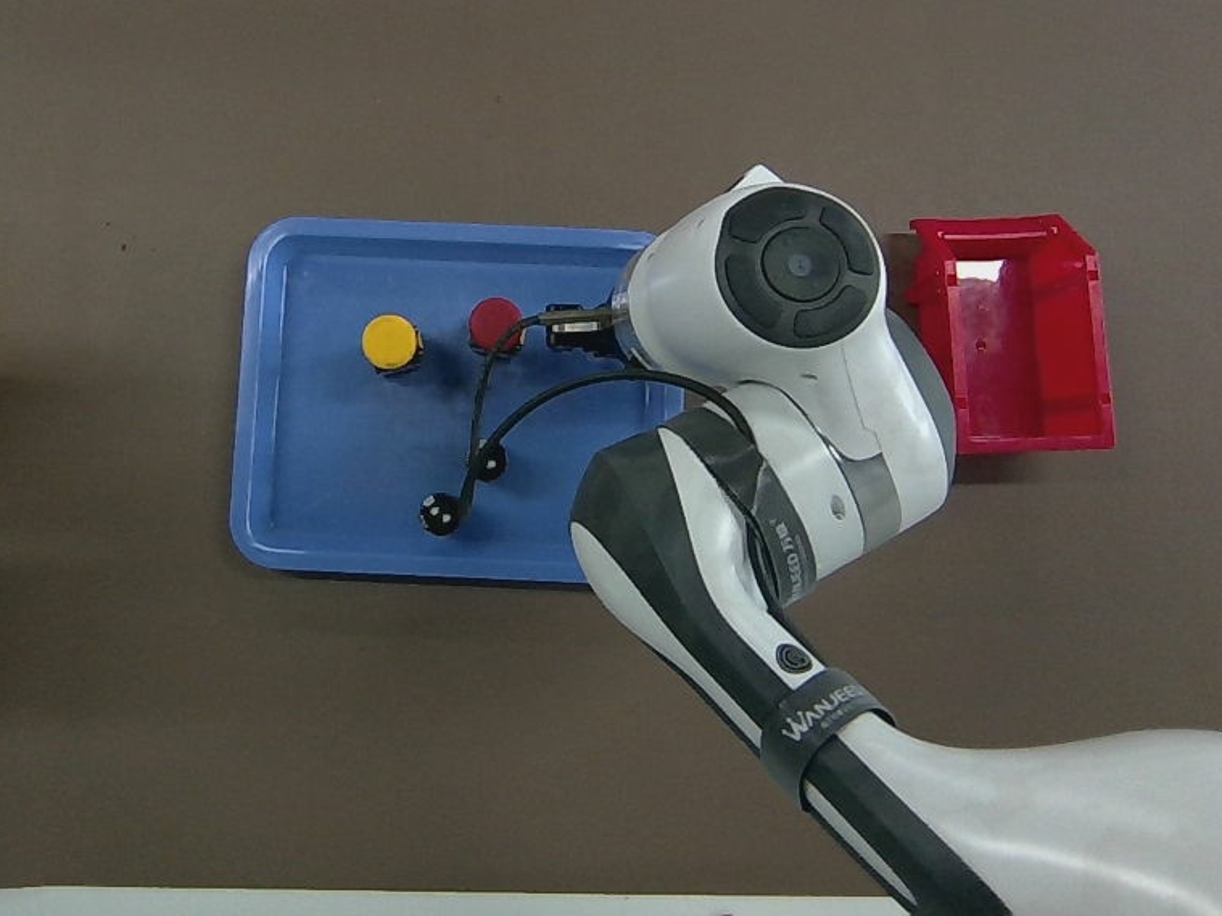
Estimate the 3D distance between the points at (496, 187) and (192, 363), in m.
0.28
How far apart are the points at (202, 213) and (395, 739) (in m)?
0.43
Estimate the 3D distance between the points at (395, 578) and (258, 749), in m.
0.16
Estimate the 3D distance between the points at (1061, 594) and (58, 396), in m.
0.78
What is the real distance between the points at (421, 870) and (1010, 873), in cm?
54.3
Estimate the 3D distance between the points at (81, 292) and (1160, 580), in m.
0.86
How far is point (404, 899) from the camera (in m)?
0.81
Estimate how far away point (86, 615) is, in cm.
83.8
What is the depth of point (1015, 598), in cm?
83.9
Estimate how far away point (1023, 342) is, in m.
0.85
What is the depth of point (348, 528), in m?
0.84
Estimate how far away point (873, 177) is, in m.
0.88
